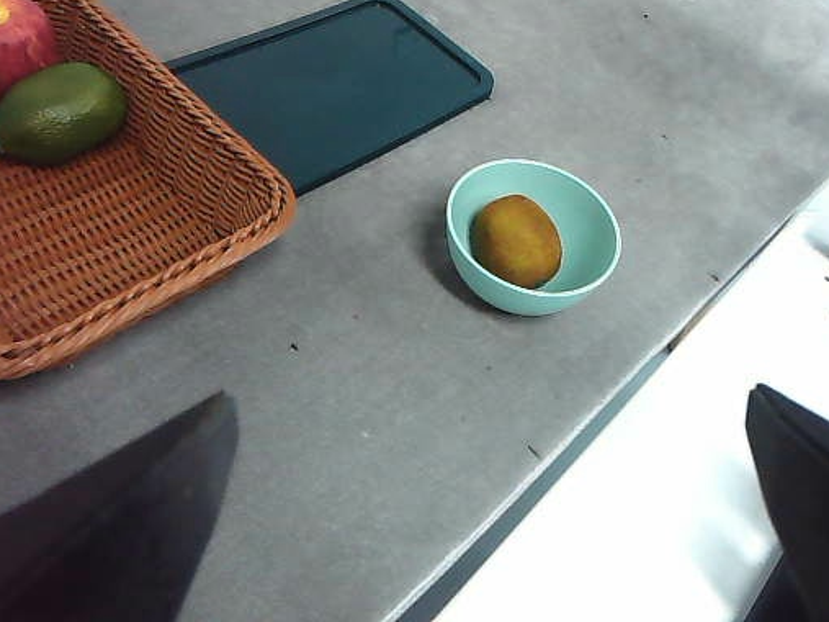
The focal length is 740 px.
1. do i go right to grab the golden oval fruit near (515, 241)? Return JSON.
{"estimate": true}
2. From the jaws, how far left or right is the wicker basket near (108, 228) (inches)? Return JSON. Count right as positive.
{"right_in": -9.6}
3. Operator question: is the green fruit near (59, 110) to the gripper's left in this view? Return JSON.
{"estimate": true}
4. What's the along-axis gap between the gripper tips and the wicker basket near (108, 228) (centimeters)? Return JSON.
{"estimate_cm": 33.3}
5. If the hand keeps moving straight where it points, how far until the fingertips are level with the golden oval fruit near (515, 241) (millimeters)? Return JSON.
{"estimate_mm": 357}
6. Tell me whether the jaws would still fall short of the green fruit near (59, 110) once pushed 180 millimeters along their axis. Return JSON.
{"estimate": true}
